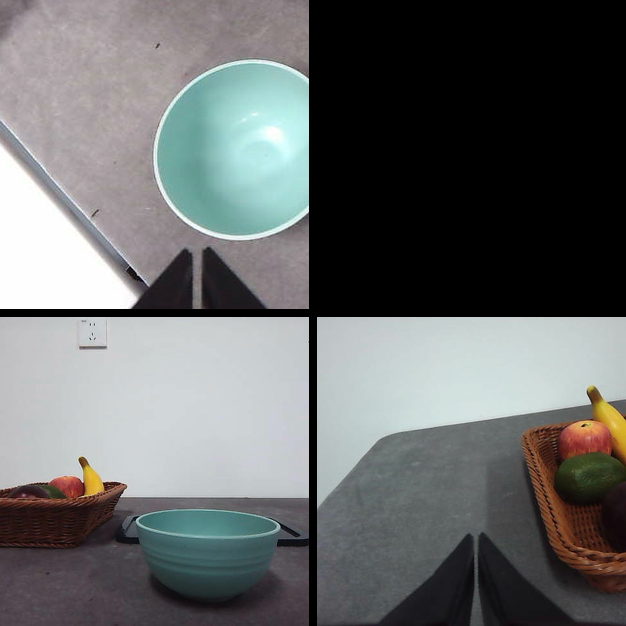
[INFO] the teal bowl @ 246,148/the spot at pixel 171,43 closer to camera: teal bowl @ 246,148
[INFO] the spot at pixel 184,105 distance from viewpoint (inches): 11.7
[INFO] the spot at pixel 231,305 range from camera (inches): 3.4
